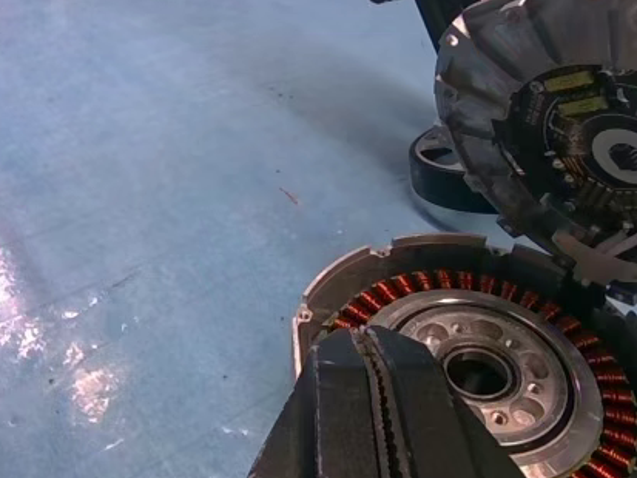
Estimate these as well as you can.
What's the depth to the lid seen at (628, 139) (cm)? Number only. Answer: 13.3
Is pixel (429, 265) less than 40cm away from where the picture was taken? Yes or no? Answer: Yes.
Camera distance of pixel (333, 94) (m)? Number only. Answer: 0.312
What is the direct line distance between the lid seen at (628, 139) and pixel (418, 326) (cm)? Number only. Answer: 6.6
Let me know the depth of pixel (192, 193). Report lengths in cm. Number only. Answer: 24.7
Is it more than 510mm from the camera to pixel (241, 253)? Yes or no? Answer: No.
